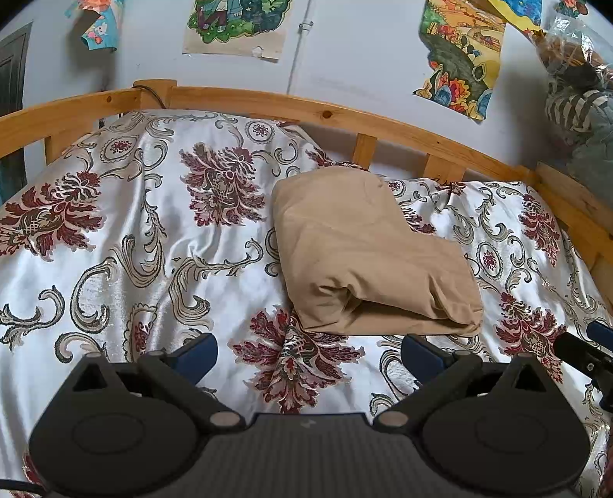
How far away does the wooden bed rail near (326, 114) sit from the point where this was shot?

62.1 centimeters

what is distance of the point at (526, 348) to the camera

32.8 centimeters

Which one is deeper in the image, the tan garment near (369, 253) or the point at (334, 70)?

the point at (334, 70)

what depth is the point at (355, 248) at

28.8 centimeters

Pick the nearer of the point at (71, 316) and the point at (321, 230).

the point at (71, 316)

Is the point at (218, 248) nearer to the camera than the point at (273, 303), or the other way round?

the point at (273, 303)

